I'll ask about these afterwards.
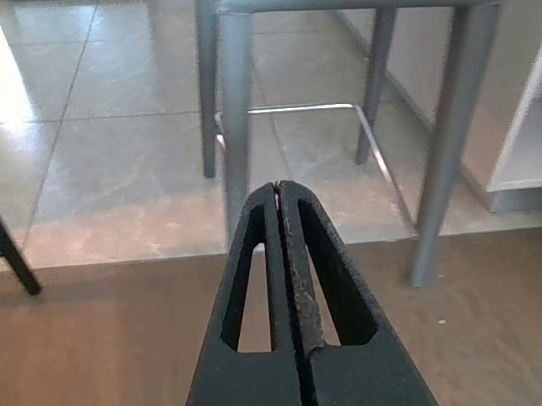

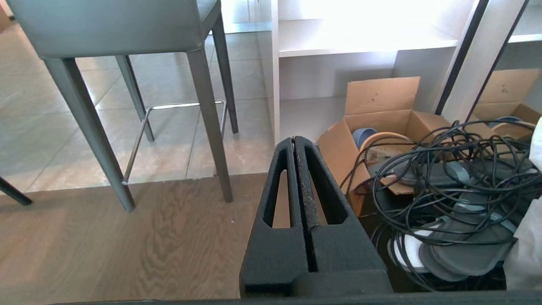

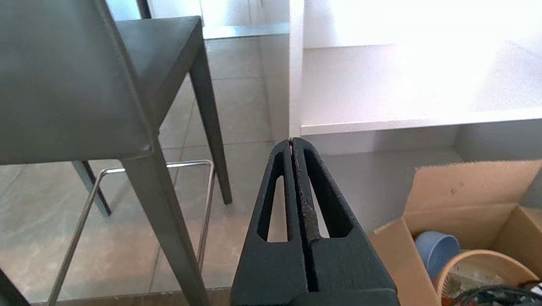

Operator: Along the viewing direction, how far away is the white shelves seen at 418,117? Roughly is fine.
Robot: 20 inches.
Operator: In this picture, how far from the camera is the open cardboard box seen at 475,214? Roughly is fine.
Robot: 26 inches.
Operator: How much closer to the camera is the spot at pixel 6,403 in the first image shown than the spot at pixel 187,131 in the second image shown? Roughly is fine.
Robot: 21 inches.
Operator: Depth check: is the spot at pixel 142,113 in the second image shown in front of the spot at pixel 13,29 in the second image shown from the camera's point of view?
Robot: Yes.
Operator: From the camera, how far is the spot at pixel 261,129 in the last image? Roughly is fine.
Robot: 52 inches.
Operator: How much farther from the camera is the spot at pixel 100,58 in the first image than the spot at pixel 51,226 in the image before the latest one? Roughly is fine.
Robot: 35 inches.
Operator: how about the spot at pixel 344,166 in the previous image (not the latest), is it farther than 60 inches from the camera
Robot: No.
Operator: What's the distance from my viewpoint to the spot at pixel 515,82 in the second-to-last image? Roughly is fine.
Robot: 37 inches.
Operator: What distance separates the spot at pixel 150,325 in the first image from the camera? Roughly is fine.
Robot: 36 inches.
